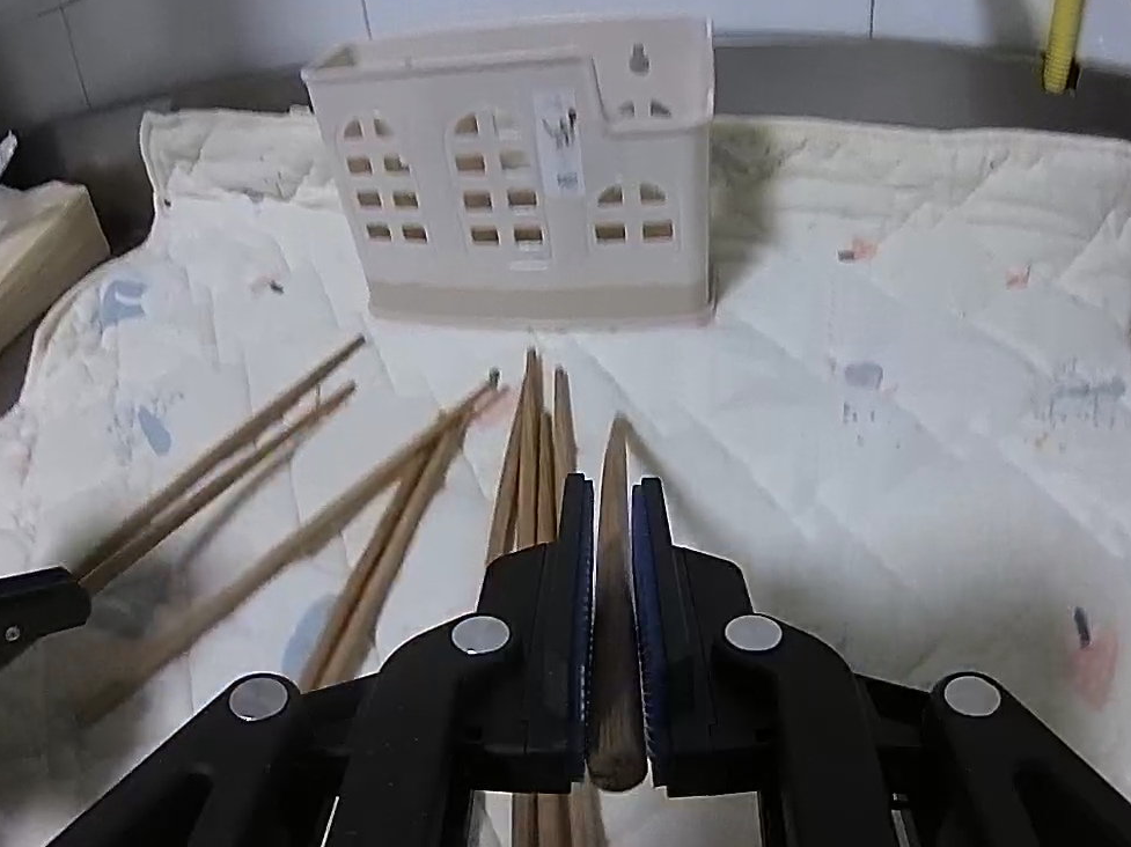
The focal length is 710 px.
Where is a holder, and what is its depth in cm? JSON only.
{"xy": [513, 182], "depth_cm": 32.0}
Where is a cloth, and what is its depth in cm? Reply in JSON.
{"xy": [953, 461], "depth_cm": 26.4}
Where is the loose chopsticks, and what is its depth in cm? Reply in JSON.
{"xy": [394, 517], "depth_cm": 26.4}
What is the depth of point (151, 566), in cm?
25.0
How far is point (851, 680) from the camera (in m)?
0.070
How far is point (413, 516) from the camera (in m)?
0.265
